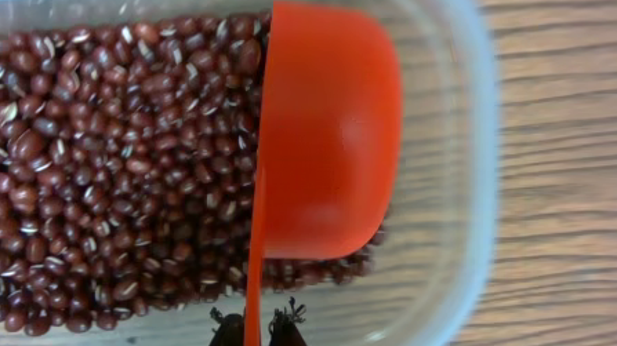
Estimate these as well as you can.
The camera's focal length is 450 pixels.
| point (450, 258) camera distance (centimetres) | 20 |
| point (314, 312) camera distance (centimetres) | 19 |
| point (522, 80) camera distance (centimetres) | 19 |
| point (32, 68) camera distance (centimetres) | 12 |
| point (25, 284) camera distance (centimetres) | 13 |
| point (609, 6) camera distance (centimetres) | 20 |
